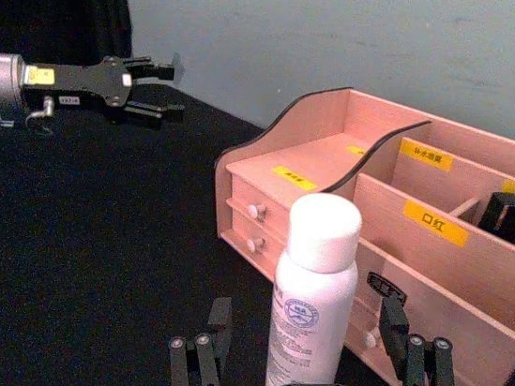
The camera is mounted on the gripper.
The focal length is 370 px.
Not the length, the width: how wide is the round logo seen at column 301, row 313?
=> approximately 1.8 cm
